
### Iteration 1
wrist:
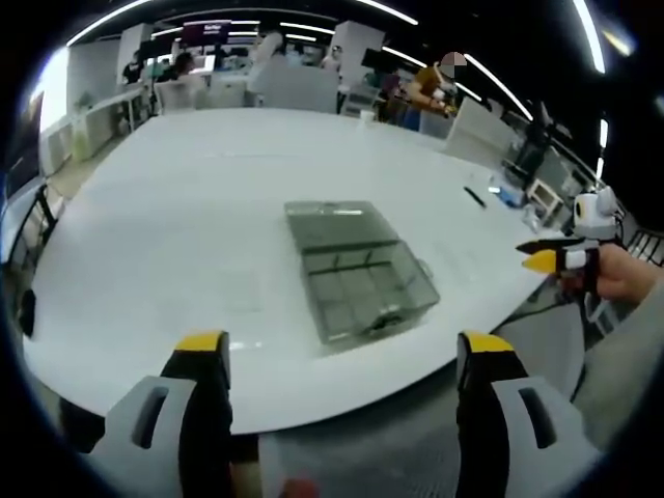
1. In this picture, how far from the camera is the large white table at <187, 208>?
I'd say 0.335 m.

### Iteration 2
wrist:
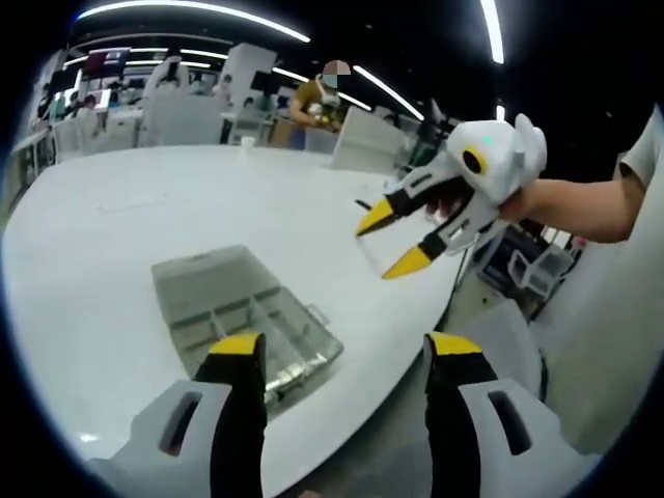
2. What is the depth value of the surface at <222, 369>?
Depth: 0.067 m.
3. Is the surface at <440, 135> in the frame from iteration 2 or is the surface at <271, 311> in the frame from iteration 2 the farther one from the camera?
The surface at <440, 135> in the frame from iteration 2, it's more distant.

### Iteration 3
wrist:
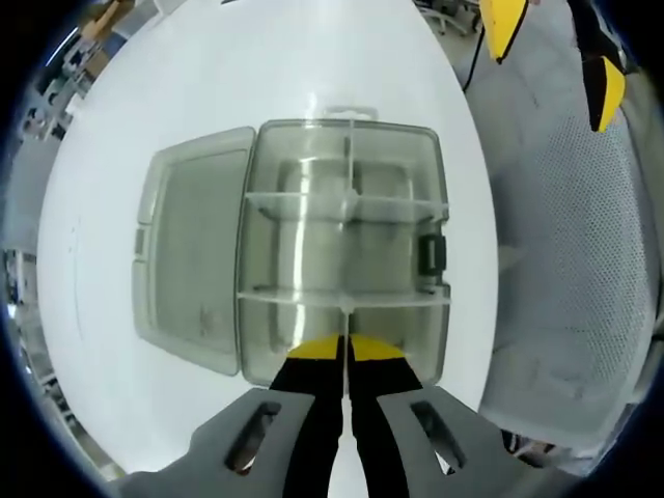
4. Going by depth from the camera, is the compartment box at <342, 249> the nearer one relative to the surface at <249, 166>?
nope
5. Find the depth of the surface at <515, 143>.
The surface at <515, 143> sits about 0.158 m away.
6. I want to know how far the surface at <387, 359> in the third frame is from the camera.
0.080 m, roughly.
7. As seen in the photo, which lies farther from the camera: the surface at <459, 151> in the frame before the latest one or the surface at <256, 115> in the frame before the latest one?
The surface at <256, 115> in the frame before the latest one is farther.

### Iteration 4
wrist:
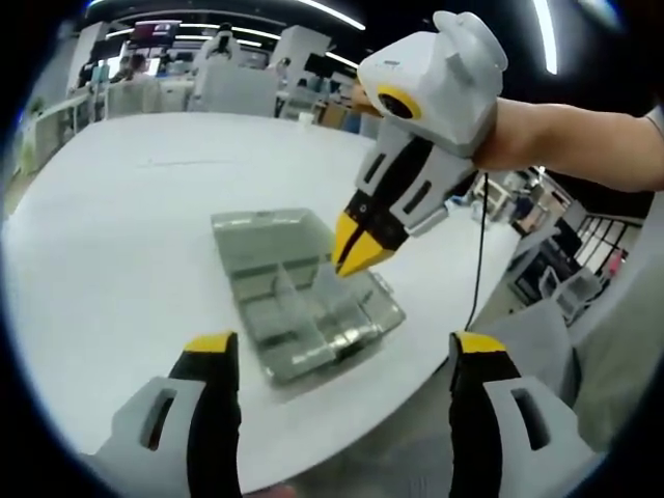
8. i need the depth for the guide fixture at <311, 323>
Looks like 0.184 m.
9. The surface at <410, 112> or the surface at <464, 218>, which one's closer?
The surface at <410, 112>, I think.
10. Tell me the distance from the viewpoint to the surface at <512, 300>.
Depth: 2.051 m.
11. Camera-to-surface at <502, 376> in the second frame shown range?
I'd say 0.166 m.

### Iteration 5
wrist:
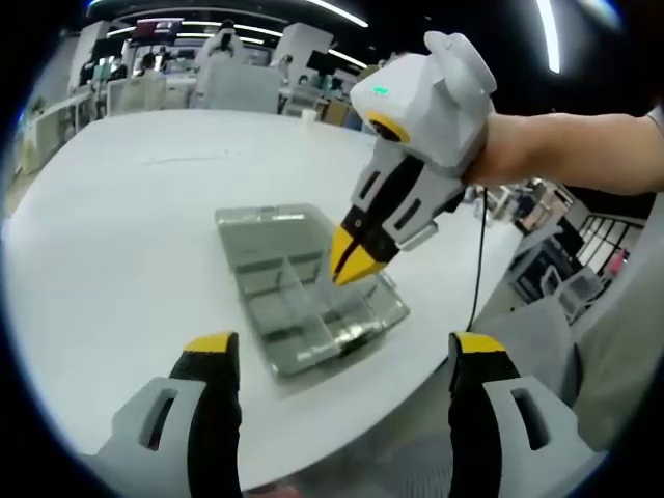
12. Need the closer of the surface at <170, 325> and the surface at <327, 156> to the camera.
It looks like the surface at <170, 325> is nearer.
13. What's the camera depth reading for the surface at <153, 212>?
I'd estimate 0.250 m.
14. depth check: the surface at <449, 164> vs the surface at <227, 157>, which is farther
The surface at <227, 157> is the farther one.
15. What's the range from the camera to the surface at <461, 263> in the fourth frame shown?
Close to 0.498 m.
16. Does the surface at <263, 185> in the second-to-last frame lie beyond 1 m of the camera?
nope
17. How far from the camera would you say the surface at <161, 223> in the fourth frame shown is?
Roughly 0.249 m.
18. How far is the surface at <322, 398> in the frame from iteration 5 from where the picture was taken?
The camera is 0.174 m from the surface at <322, 398> in the frame from iteration 5.
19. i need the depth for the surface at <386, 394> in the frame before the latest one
Around 0.198 m.
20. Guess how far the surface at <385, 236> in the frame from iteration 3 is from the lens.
Roughly 0.161 m from the viewpoint.
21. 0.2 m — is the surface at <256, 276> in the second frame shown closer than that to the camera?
nope
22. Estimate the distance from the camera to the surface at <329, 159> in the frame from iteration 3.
The surface at <329, 159> in the frame from iteration 3 sits about 0.166 m away.
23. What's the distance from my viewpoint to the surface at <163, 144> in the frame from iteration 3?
0.168 m from the camera.
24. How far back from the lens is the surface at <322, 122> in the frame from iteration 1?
Approximately 0.876 m.
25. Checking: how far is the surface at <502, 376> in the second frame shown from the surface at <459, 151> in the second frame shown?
Close to 0.247 m.
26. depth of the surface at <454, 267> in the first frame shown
Its depth is about 0.397 m.
